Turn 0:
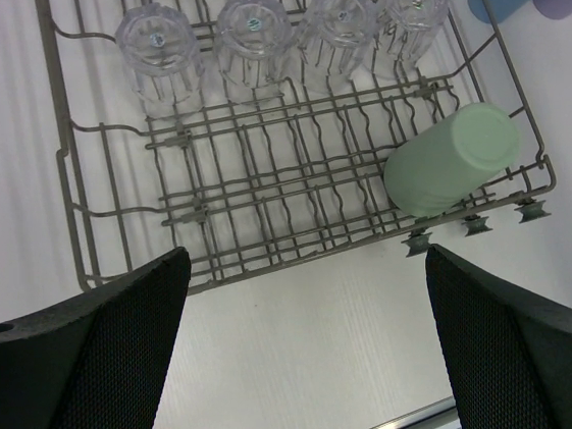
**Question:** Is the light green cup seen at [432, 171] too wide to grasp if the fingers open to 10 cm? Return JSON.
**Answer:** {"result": false}

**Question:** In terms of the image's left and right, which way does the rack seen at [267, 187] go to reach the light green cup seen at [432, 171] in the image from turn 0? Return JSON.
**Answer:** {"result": "right"}

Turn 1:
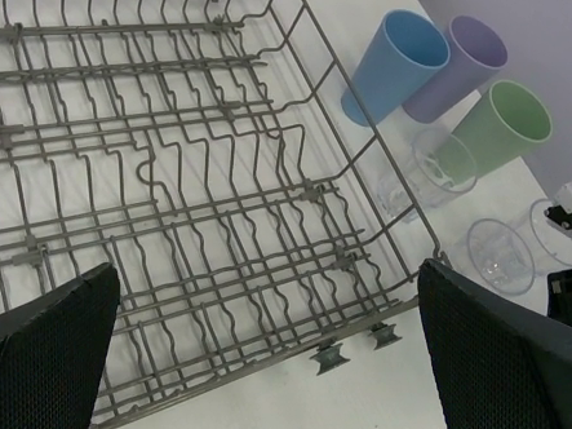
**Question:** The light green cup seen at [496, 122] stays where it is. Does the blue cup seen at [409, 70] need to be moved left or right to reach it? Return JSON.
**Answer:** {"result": "right"}

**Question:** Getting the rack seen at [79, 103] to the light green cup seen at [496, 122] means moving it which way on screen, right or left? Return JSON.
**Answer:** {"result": "right"}

